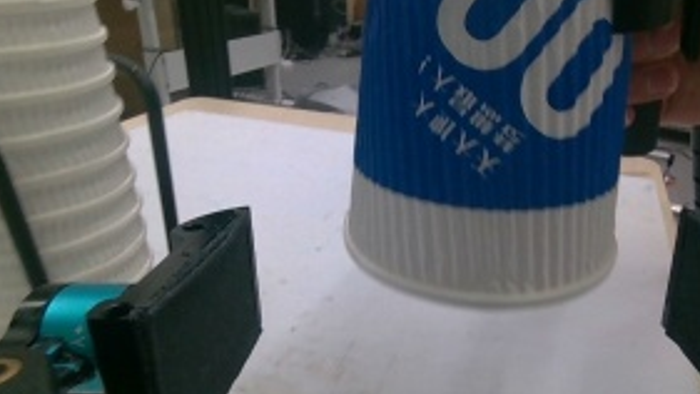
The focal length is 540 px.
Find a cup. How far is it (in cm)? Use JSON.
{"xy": [484, 123], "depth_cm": 11.1}
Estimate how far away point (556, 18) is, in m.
0.103
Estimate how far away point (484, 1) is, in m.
0.102
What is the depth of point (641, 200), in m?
0.452
